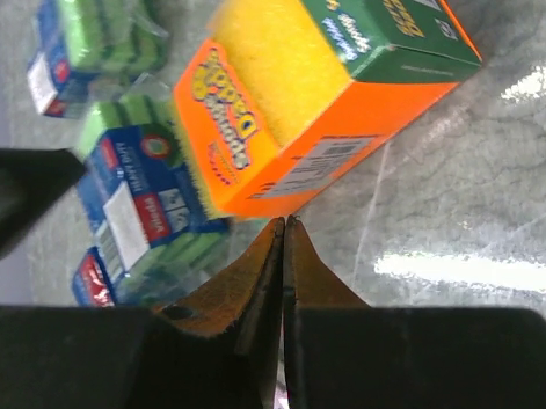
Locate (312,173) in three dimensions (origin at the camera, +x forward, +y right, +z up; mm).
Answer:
(212, 18, 15)

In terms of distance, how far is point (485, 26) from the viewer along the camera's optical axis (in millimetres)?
176

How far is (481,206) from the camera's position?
19.0 cm

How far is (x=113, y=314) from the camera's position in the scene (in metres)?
0.035

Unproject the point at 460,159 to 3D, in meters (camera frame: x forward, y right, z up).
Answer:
(0.193, 0.082, 0.020)

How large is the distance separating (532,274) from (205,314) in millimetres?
155

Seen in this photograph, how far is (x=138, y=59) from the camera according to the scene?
0.342 meters

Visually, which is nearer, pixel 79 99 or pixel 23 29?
pixel 79 99

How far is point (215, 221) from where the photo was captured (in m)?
0.317

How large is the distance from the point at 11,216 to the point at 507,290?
8.77 inches

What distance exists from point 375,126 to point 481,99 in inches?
1.80

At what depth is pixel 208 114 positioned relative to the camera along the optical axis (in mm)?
209

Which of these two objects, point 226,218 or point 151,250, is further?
point 226,218

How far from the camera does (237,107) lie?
0.193 m

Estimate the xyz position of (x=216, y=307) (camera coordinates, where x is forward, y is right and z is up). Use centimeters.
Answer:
(8.0, -1.0, -1.7)

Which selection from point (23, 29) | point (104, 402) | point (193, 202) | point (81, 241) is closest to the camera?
point (104, 402)

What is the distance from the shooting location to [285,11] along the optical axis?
16.5 cm

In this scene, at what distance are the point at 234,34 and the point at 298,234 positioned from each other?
0.342 feet

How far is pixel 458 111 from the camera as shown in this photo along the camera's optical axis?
19.0 cm

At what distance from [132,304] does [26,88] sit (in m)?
0.437

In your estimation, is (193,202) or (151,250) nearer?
(151,250)

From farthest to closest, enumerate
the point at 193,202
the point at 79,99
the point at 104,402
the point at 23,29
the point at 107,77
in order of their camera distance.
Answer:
the point at 23,29
the point at 79,99
the point at 107,77
the point at 193,202
the point at 104,402

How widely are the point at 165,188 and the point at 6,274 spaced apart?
584 mm
